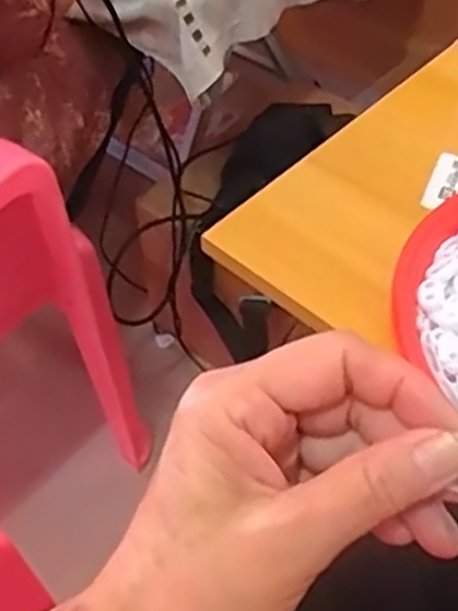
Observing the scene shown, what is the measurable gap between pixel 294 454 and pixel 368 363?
0.044m

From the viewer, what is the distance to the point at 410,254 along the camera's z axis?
0.473 metres

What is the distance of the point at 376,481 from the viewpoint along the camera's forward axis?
9.42 inches

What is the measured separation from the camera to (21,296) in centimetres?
70.9

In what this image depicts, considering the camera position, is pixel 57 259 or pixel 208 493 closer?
pixel 208 493

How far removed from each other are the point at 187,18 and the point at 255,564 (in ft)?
1.833

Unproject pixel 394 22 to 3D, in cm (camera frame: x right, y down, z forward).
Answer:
(25.6, -43.7, 120.8)

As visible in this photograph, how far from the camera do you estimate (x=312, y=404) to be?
0.252 metres

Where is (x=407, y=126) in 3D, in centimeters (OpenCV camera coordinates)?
(13.5, -13.5, 60.0)

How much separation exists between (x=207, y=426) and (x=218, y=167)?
2.322ft

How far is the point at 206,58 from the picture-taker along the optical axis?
704 millimetres

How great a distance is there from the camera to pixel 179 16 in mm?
684

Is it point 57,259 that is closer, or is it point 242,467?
point 242,467

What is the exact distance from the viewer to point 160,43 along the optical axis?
71.8 centimetres

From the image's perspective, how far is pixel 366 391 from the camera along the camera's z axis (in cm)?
25.1

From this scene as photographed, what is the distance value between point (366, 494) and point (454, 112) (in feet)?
1.484

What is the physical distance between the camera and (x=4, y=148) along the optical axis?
1.897 ft

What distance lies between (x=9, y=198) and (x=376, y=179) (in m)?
0.260

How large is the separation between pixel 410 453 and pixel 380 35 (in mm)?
1102

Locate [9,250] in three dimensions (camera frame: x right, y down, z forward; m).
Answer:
(-0.183, -0.046, 0.678)
